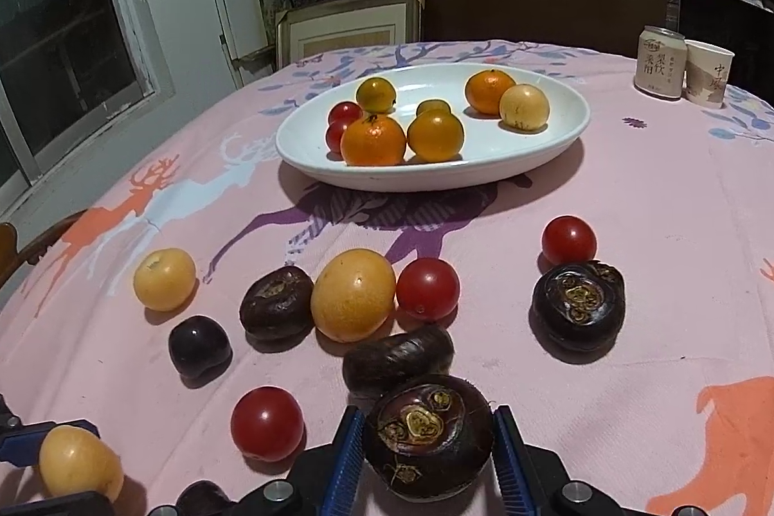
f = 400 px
If the camera's far clipping plane were pulled steadily inward, which of the dark brown oval fruit @ (x=428, y=437) or the paper cup @ (x=707, y=69) would get clipped first?
the paper cup
A robot ignoring depth compares the image sizes of the can @ (x=660, y=49) and the dark brown oval fruit @ (x=428, y=437). Would it underestimate or overestimate the true size of the dark brown oval fruit @ (x=428, y=437) relative to the can @ (x=660, y=49)?
overestimate
From the middle of the image, which direction, left or right, should a sideways sweep go so that it meets the paper cup @ (x=707, y=69) on its way to the border?
right
Measured horizontally, which is nearer the left border of the photo: the can @ (x=660, y=49) or the small orange @ (x=485, y=86)?
the small orange
Sweeping your gaze from the left side of the picture, which of the dark brown oval fruit @ (x=428, y=437) or the paper cup @ (x=707, y=69) would you notice earlier?
the dark brown oval fruit
As a shutter curtain closes across the frame starting from the left, which is hidden last, the small orange @ (x=485, y=86) or the can @ (x=660, y=49)?
the can
